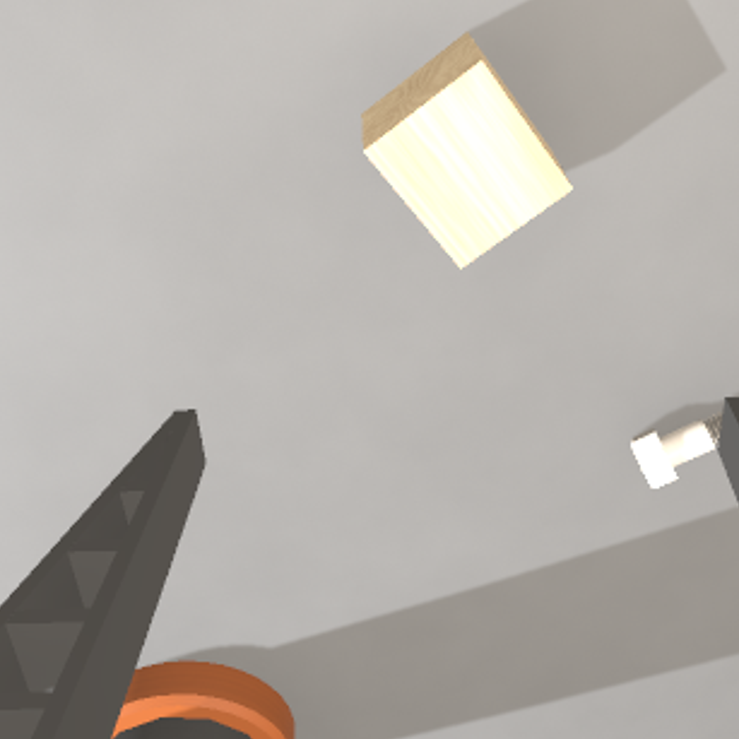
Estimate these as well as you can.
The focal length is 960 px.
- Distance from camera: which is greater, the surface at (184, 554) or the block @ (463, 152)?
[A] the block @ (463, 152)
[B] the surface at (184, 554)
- B
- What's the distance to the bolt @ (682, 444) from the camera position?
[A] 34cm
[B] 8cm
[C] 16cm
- A
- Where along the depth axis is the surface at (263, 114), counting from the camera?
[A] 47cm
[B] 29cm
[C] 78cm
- B
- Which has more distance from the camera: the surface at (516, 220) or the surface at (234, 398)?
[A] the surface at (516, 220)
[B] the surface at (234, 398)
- B
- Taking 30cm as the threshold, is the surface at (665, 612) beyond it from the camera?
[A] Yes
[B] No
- A
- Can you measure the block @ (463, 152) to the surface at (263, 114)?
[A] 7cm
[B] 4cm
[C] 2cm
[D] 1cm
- A
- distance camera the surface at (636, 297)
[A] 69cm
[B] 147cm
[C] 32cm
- C
